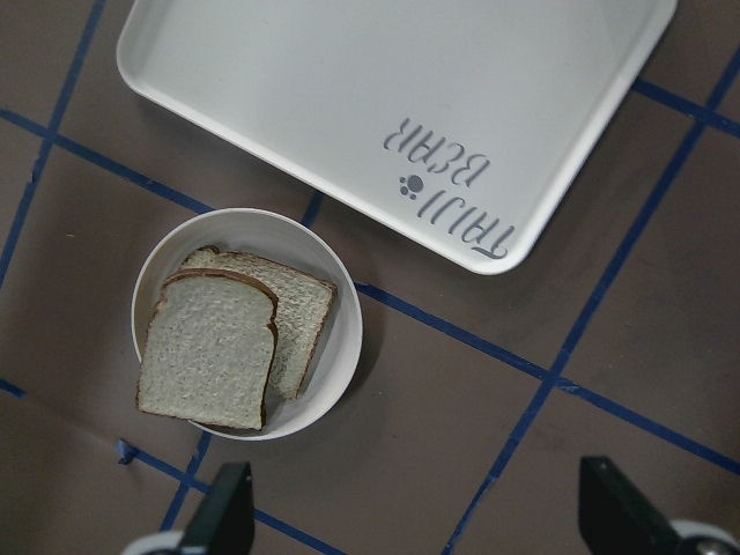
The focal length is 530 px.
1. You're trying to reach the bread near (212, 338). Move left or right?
left
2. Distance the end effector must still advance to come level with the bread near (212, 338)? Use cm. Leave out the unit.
27.4
